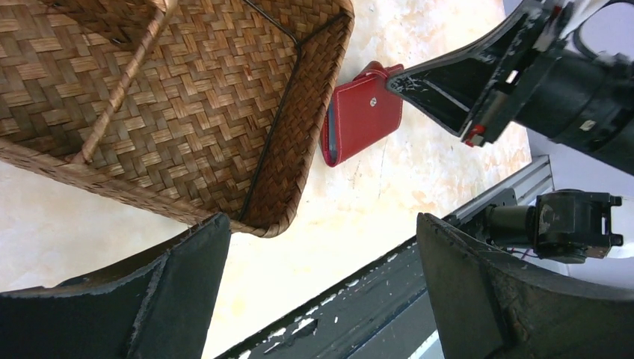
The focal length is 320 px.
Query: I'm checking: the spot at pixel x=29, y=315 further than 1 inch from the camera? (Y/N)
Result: Y.
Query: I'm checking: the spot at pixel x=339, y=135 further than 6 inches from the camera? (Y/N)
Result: Y.
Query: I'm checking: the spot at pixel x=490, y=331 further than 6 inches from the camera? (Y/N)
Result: N.
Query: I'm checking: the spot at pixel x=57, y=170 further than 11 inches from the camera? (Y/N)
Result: N.
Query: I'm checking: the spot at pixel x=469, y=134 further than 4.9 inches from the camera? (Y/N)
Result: Y.
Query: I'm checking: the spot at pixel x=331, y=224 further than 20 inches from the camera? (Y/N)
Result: N.
